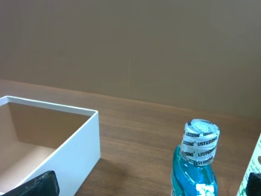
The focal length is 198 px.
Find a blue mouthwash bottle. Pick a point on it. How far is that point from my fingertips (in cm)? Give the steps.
Where the fingertips would meet: pixel (157, 181), depth ≈ 9.5 cm
Blue mouthwash bottle: pixel (193, 182), depth ≈ 17.4 cm
Ahead = object depth - fingertip depth = 17.4 - 9.5 = 7.9 cm
Right of the fingertips ≈ 3.2 cm
Down from the fingertips ≈ 3.0 cm
Straight-line distance = √(ahead² + right² + down²) = √(7.9² + 3.2² + 3.0²) = 9.0 cm
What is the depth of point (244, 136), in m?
0.50
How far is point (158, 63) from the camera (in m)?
0.59
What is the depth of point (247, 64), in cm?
53.9
